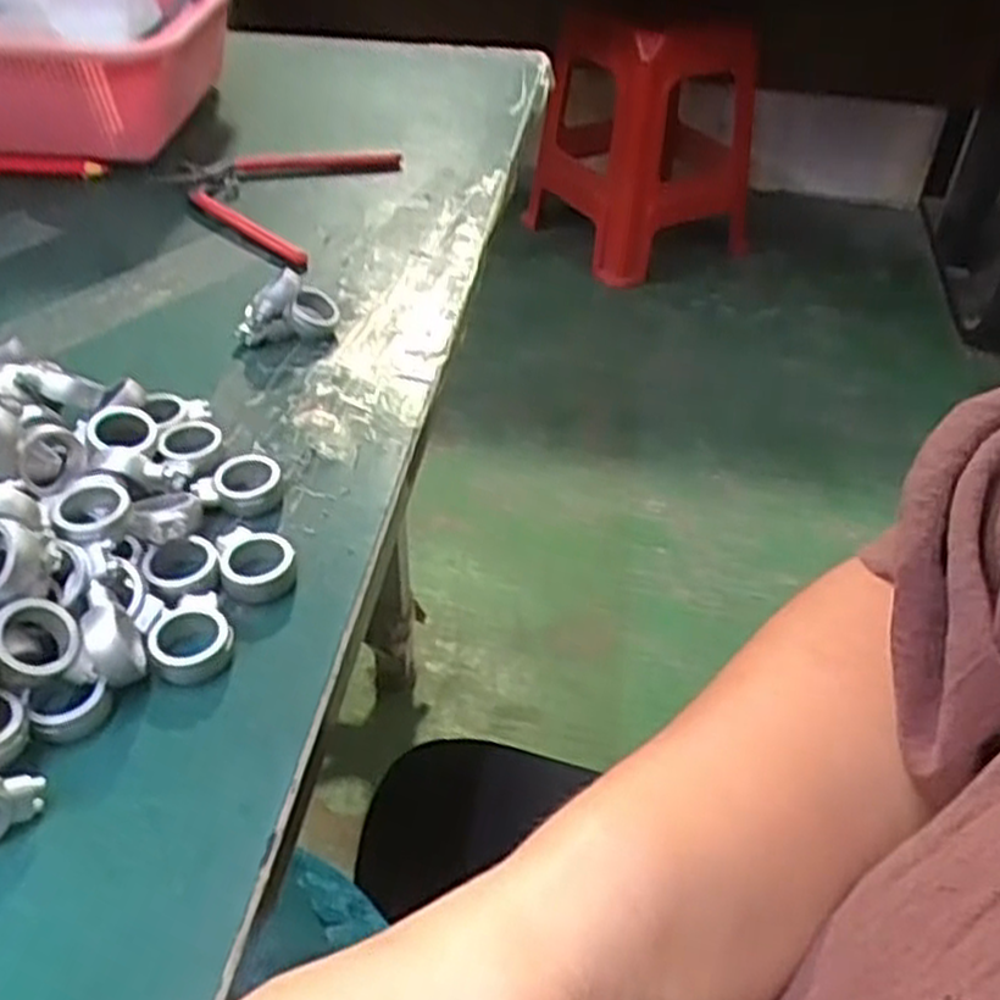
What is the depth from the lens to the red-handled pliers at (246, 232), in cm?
56.4
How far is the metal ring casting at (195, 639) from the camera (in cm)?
31.9
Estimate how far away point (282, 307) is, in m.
0.442
